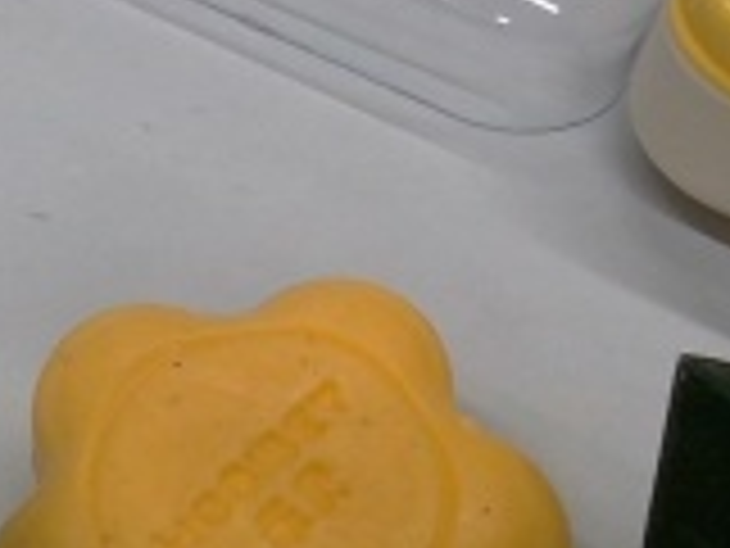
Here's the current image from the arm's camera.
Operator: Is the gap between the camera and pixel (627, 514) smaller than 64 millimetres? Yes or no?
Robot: no
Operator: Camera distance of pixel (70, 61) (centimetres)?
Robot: 18.7
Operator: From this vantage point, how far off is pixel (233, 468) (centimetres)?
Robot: 10.1
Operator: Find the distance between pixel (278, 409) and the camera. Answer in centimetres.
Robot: 10.6
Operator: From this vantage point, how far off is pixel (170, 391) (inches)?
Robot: 4.2
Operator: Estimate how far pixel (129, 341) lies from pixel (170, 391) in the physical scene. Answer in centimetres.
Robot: 1.0
